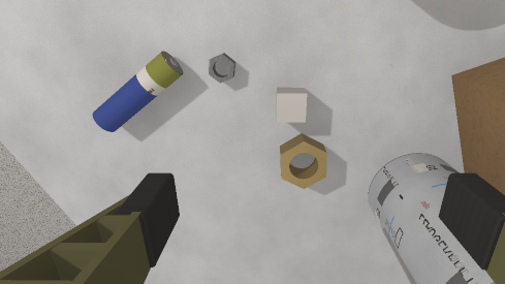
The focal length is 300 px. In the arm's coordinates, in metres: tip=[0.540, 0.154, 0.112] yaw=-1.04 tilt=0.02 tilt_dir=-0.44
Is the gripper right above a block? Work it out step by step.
Block: at (291, 104)
Spot straight below the gripper: (288, 105)
Gap right in the image ≈ 0.002 m
Gap up in the image ≈ 0.000 m
Image right, in the arm's axes = (cos(yaw), sin(yaw)) = (cos(-1.04), sin(-1.04)) = (0.506, -0.862)
Image up, in the arm's axes = (-sin(yaw), cos(yaw)) = (0.862, 0.506)
Move = gap right × image right + gap up × image up = 0.002 × (0.506, -0.862) + 0.000 × (0.862, 0.506) = (0.001, -0.002) m
Target = tip + move = (0.540, 0.154) + (0.001, -0.002) = (0.541, 0.152) m
Distance to move = √(0.001² + (-0.002)²) = 0.002 m
Lined up (within 0.02 m)? 0.002 < 0.02, so yes
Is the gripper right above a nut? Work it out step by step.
Nut: at (216, 73)
Spot straight below the gripper: (288, 105)
Gap right in the image ≈ -0.046 m
Gap up in the image ≈ 0.018 m
Image right, in the arm's axes = (cos(yaw), sin(yaw)) = (cos(-1.04), sin(-1.04)) = (0.506, -0.862)
Image up, in the arm's axes = (-sin(yaw), cos(yaw)) = (0.862, 0.506)
Move = gap right × image right + gap up × image up = -0.046 × (0.506, -0.862) + 0.018 × (0.862, 0.506) = (-0.008, 0.049) m
Target = tip + move = (0.540, 0.154) + (-0.008, 0.049) = (0.532, 0.203) m
Distance to move = √((-0.008)² + 0.049²) = 0.050 m
Lined up (within 0.02 m)? 0.050 ≥ 0.02, so no
